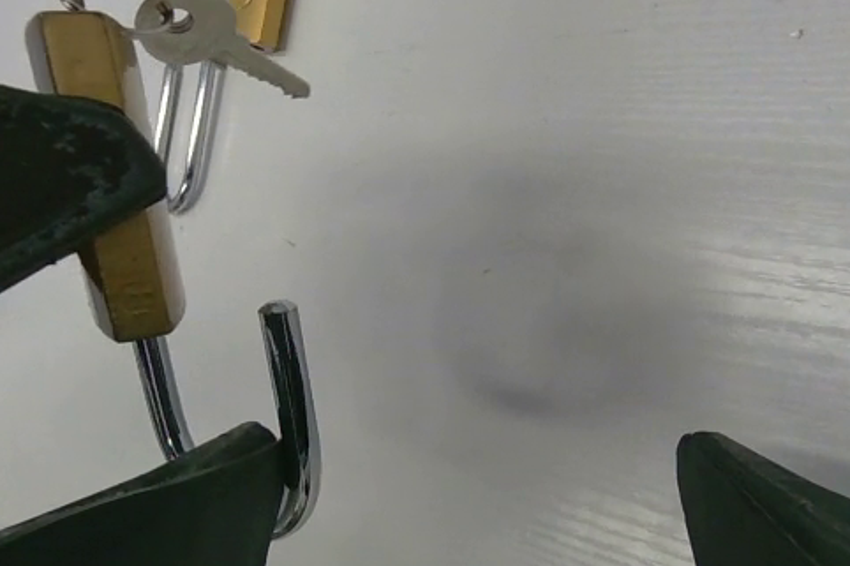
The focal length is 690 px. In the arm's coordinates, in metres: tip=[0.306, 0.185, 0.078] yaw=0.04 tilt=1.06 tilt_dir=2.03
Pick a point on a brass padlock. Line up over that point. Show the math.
Brass padlock: at (83, 55)
Where the gripper would land: (622, 431)
Error right in the image ≈ -0.018 m
Error up in the image ≈ 0.060 m
Image right, in the arm's axes = (cos(yaw), sin(yaw)) = (cos(0.04), sin(0.04)) = (0.999, 0.040)
Image up, in the arm's axes = (-sin(yaw), cos(yaw)) = (-0.040, 0.999)
Move = error right · image right + error up · image up = -0.018 · (0.999, 0.040) + 0.060 · (-0.040, 0.999) = (-0.020, 0.059) m
Goal = tip + move = (0.306, 0.185) + (-0.020, 0.059) = (0.286, 0.244) m
Distance to move = √((-0.020)² + 0.059²) = 0.062 m
Lined up before moving (within 0.02 m)? 0.062 ≥ 0.02, so no
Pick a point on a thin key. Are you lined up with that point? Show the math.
Thin key: at (208, 36)
Where the gripper would land: (622, 431)
Error right in the image ≈ -0.029 m
Error up in the image ≈ 0.078 m
Image right, in the arm's axes = (cos(yaw), sin(yaw)) = (cos(0.04), sin(0.04)) = (0.999, 0.040)
Image up, in the arm's axes = (-sin(yaw), cos(yaw)) = (-0.040, 0.999)
Move = error right · image right + error up · image up = -0.029 · (0.999, 0.040) + 0.078 · (-0.040, 0.999) = (-0.032, 0.077) m
Goal = tip + move = (0.306, 0.185) + (-0.032, 0.077) = (0.274, 0.262) m
Distance to move = √((-0.032)² + 0.077²) = 0.083 m
Lined up (within 0.02 m)? 0.083 ≥ 0.02, so no
